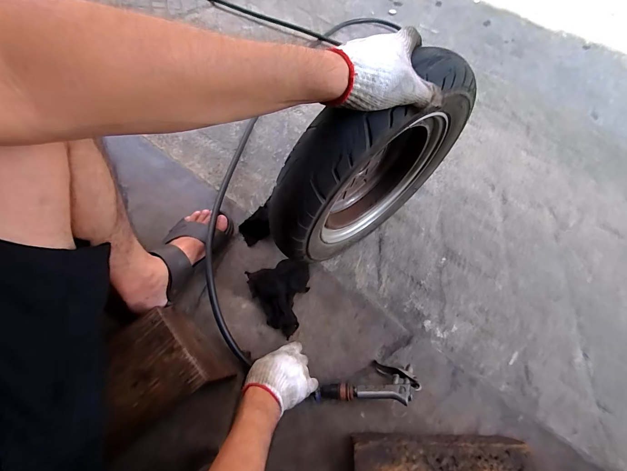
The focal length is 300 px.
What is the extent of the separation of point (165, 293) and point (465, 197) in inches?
28.42

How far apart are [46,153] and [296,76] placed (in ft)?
0.735

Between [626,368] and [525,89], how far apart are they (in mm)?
943

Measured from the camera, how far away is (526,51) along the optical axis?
1.228m

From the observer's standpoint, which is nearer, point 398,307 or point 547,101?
point 398,307

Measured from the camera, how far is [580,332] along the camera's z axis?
65.7 centimetres

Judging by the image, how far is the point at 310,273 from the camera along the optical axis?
2.069 feet

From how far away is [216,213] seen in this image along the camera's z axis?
0.628 metres

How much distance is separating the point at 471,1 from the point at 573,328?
1366 mm

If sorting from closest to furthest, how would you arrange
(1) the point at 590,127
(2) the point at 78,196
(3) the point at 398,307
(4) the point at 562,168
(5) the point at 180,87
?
(5) the point at 180,87
(2) the point at 78,196
(3) the point at 398,307
(4) the point at 562,168
(1) the point at 590,127

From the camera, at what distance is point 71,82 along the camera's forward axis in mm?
187

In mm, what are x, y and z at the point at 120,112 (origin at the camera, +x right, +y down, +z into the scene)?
(-136, -87, 213)

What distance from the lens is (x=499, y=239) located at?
728mm

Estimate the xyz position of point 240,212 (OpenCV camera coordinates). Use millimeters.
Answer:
(-166, -53, 685)

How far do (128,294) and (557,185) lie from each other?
108.8cm

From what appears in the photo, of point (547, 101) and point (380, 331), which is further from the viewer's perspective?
point (547, 101)

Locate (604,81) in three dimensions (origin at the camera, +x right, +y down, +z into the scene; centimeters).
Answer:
(115.5, -61.0, 119.2)

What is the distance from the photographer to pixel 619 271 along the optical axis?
29.21 inches

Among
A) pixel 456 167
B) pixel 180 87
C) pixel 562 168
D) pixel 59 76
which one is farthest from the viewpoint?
pixel 562 168

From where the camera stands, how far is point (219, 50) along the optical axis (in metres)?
0.219

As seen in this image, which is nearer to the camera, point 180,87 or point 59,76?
point 59,76

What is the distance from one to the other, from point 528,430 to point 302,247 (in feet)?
1.800

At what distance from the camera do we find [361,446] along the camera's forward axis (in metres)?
0.498
